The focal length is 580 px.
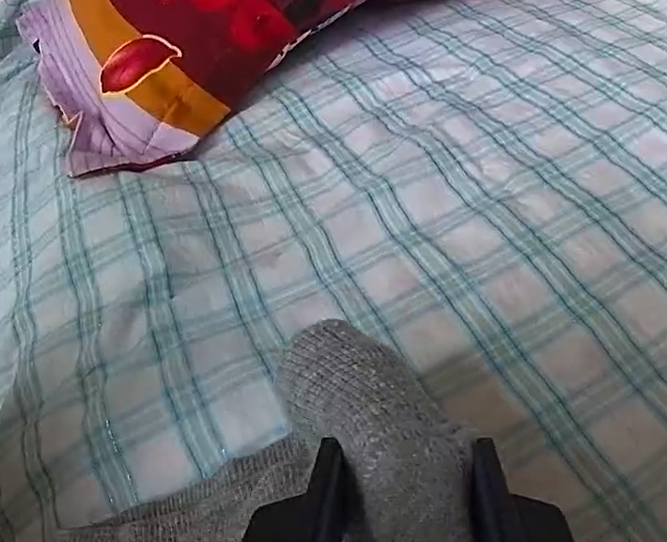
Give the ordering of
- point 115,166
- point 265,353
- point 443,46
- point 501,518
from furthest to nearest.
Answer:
point 443,46 → point 115,166 → point 265,353 → point 501,518

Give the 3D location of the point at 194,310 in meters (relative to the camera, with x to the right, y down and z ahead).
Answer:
(-0.054, 0.015, 0.223)

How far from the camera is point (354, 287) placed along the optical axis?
0.222m

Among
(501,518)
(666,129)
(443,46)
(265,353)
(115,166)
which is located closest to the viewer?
(501,518)

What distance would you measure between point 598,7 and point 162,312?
0.337 meters

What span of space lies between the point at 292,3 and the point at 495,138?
143 mm

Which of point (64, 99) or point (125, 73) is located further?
point (64, 99)

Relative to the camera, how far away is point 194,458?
177 millimetres

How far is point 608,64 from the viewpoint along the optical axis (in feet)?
0.933

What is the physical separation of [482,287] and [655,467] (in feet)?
0.295

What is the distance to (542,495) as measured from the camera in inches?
6.04

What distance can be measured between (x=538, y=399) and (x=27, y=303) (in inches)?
8.74

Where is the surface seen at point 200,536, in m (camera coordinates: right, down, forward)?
(-0.040, 0.075, 0.150)

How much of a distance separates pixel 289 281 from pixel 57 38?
345 mm

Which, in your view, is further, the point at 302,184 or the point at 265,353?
the point at 302,184

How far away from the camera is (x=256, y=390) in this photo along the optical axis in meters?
0.189

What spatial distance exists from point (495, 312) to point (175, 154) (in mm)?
192

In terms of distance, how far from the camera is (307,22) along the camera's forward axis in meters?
0.318

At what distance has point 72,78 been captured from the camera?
0.367 metres

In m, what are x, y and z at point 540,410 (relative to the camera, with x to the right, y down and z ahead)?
(0.065, 0.044, 0.171)

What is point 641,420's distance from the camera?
0.159 meters

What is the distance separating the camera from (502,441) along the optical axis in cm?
16.8

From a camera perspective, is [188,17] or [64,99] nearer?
[188,17]
